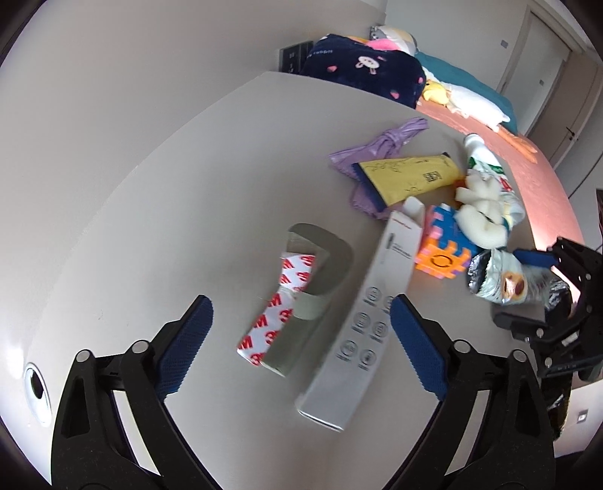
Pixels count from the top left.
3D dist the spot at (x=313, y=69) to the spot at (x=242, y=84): 8.3 inches
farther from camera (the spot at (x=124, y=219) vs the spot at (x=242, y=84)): The spot at (x=242, y=84)
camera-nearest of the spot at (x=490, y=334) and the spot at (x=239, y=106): The spot at (x=490, y=334)
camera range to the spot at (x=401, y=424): 4.1 inches
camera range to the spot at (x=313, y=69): 16.7 inches
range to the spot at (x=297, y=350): 4.1 inches
